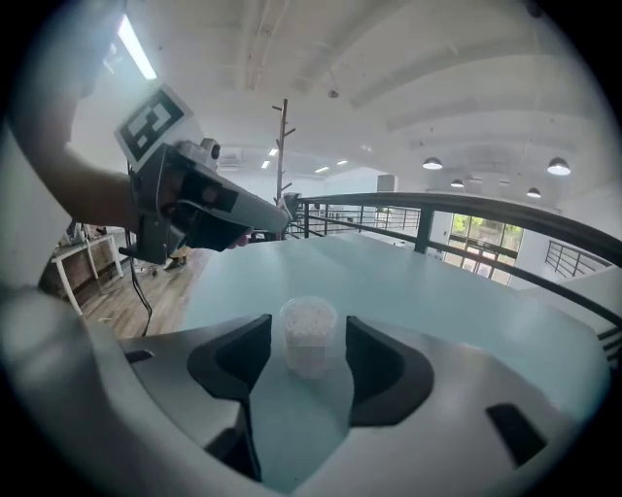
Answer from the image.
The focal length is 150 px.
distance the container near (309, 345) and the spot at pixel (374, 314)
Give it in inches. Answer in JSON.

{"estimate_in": 6.9}

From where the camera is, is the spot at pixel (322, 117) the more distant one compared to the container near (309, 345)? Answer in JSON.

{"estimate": true}

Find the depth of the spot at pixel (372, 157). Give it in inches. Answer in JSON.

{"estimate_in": 155.5}

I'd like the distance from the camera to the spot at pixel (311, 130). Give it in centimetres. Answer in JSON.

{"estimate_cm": 308.1}

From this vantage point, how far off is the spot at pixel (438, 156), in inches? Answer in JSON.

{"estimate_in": 137.1}

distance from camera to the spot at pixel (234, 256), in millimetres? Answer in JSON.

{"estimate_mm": 499}

